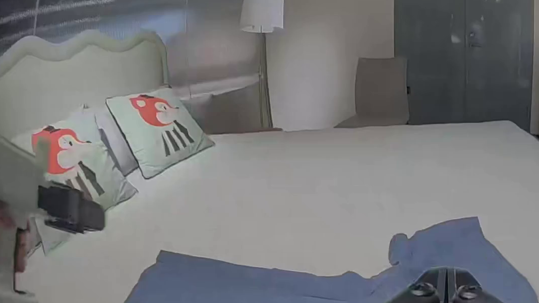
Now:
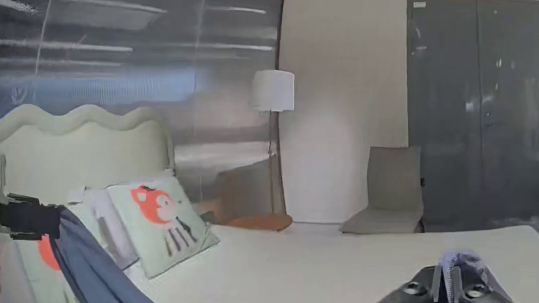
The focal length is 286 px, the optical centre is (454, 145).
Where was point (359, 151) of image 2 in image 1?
[346, 68]
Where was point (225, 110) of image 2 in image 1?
[216, 33]
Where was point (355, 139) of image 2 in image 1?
[342, 59]
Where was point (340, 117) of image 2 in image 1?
[327, 37]
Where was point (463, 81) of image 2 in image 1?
[449, 3]
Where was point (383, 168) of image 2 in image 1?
[372, 78]
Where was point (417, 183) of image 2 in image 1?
[404, 90]
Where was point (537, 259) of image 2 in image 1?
[517, 140]
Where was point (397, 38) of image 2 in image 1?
out of view
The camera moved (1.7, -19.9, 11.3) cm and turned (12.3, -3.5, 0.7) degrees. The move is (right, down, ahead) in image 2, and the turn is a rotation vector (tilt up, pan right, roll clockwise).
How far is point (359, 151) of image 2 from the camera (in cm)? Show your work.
Same point in image 1: (346, 68)
Lens distortion: too large to triangulate
Estimated depth ≈ 272.6 cm
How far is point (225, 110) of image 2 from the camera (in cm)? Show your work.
Same point in image 1: (216, 33)
Lens distortion: too large to triangulate
Estimated depth ≈ 175.8 cm
